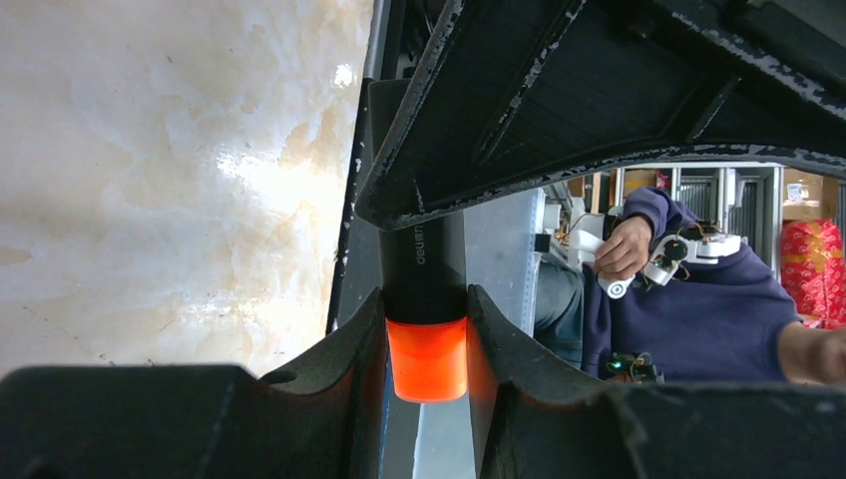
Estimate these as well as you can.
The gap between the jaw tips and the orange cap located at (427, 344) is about 1.8 centimeters.
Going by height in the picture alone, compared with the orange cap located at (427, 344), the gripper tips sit higher.
